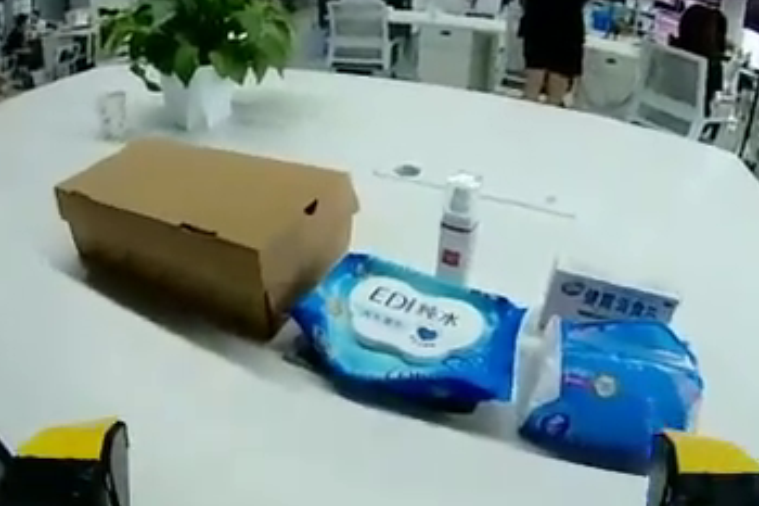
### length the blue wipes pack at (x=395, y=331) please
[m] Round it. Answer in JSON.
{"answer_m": 0.17}

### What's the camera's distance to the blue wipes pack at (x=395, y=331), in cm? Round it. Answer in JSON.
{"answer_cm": 34}

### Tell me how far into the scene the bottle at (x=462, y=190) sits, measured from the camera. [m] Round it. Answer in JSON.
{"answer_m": 0.37}

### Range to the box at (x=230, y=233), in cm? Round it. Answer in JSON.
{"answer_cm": 34}

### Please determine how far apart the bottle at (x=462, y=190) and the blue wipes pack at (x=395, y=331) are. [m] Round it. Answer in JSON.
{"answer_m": 0.13}

